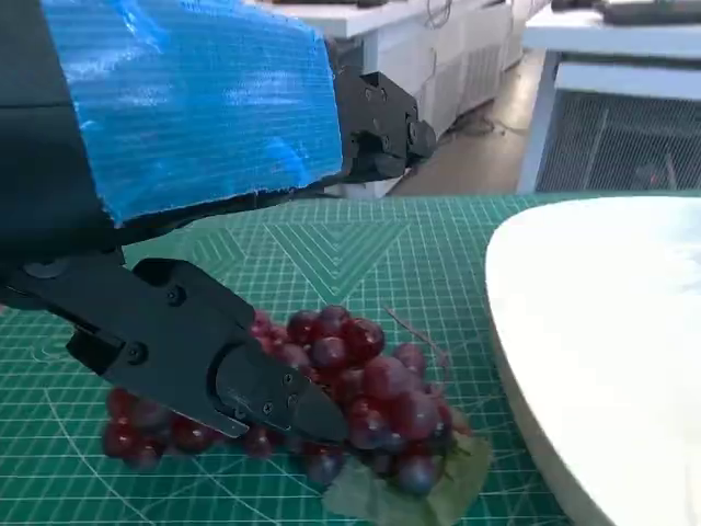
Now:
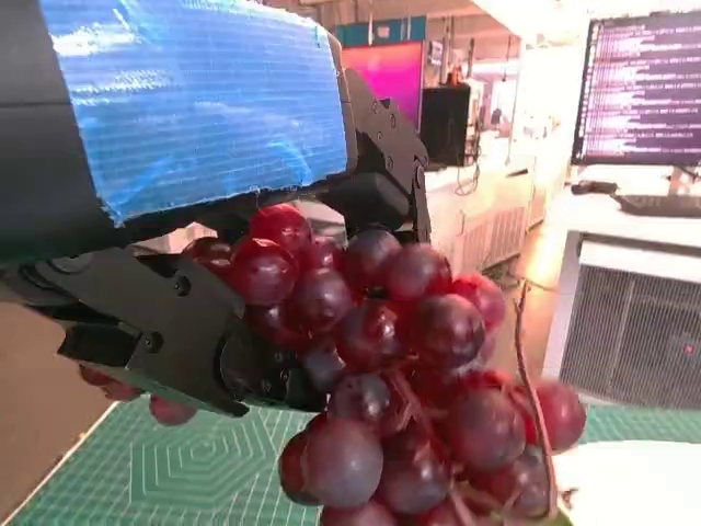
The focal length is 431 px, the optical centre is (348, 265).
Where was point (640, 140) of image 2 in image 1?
out of view
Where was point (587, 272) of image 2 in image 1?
[562, 99]
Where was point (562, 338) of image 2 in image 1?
[533, 174]
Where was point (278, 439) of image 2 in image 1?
[249, 249]
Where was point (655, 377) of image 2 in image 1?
hidden
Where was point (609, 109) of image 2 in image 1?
out of view
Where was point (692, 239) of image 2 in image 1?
[675, 48]
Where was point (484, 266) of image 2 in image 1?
[458, 112]
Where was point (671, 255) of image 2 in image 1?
[650, 70]
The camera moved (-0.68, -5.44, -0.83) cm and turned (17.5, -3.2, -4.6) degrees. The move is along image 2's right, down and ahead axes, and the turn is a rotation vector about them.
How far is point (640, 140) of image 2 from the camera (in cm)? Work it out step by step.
Same point in image 1: out of view, so can't triangulate
Depth by eye ≈ 108.1 cm
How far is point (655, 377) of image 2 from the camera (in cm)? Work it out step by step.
Same point in image 1: hidden, so can't triangulate
Depth by eye ≈ 137.5 cm
